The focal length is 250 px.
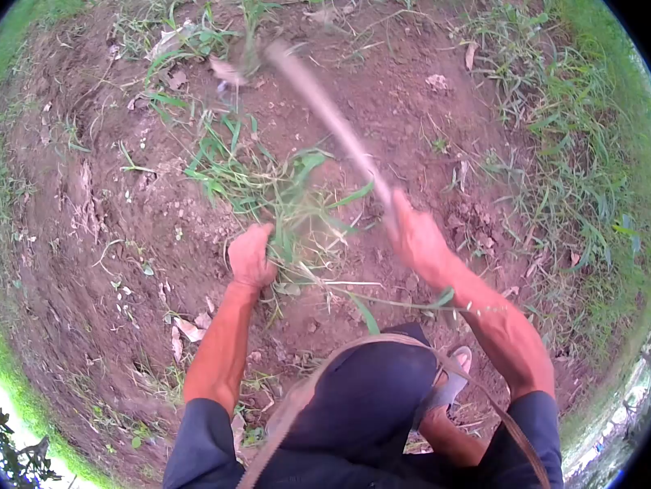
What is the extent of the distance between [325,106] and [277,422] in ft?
2.394

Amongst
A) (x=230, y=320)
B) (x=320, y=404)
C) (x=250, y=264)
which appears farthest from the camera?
(x=250, y=264)

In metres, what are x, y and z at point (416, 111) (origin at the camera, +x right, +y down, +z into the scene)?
(0.187, -0.266, 0.430)

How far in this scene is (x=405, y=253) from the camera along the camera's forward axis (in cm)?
35.7

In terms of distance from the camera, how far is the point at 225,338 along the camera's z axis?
0.341 m

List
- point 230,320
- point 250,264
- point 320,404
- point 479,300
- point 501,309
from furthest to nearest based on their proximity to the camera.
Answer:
point 250,264
point 230,320
point 320,404
point 479,300
point 501,309

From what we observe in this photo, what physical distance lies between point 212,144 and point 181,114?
4.42 inches

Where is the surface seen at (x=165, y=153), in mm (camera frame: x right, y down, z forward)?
(-321, -187, 408)

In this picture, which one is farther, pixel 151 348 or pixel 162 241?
pixel 151 348

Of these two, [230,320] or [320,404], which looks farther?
[230,320]

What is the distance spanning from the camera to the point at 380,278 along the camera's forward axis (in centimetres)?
51.0

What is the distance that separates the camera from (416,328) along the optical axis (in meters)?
0.361

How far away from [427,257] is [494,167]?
33.9cm

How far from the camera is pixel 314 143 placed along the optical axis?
1.500 feet

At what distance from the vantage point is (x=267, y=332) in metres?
0.525

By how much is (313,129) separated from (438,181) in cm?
27.7

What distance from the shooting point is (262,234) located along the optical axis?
1.349 feet

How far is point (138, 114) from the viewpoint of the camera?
40.7 cm

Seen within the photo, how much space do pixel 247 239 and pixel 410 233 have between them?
261mm

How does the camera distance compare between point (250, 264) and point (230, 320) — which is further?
point (250, 264)

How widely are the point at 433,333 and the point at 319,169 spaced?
1.513 feet

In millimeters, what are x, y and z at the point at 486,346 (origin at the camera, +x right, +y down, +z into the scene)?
(223, 137, 269)

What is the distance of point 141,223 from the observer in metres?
0.422
